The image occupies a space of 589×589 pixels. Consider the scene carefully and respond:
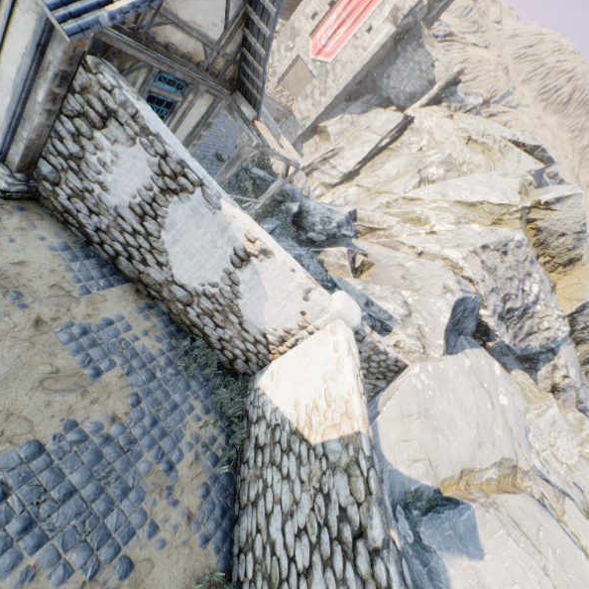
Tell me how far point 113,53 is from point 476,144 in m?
32.5

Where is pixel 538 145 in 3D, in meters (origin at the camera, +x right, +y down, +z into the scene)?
(23.80, -14.46, 31.14)

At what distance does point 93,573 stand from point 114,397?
2.32 m

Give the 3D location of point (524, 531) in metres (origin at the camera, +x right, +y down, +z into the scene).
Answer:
(3.93, 4.07, 5.29)

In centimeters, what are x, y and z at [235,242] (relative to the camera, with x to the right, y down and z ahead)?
(-110, -96, 596)

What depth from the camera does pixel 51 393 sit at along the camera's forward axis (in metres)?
4.71

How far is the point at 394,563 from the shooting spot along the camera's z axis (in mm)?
3566

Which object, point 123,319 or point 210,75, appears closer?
point 123,319

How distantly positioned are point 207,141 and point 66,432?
1312 cm

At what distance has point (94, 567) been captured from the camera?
3959mm

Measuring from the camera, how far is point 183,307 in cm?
693

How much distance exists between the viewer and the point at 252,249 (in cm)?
596

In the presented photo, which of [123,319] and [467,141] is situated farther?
[467,141]

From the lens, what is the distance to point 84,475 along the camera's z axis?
4.43 m

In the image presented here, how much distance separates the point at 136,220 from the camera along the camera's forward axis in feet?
20.2

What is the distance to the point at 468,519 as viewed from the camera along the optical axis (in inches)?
197

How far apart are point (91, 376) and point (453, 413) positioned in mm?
7040

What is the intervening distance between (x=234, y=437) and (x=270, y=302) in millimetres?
2879

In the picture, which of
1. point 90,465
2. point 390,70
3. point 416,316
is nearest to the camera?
point 90,465

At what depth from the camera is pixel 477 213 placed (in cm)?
2183

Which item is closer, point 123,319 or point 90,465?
point 90,465

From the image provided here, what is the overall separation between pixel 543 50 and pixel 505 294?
10142 centimetres

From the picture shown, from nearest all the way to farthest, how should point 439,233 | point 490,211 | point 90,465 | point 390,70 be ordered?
1. point 90,465
2. point 439,233
3. point 490,211
4. point 390,70
